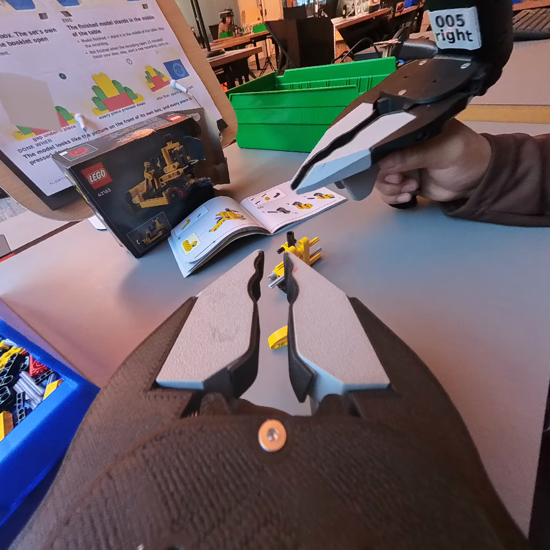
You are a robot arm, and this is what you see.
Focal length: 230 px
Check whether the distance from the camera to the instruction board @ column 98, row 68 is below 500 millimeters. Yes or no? Yes.
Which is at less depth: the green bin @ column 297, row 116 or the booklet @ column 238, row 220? The booklet.
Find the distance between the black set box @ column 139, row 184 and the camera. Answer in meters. 0.260 meters.
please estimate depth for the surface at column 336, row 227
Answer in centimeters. 28.1 centimeters.
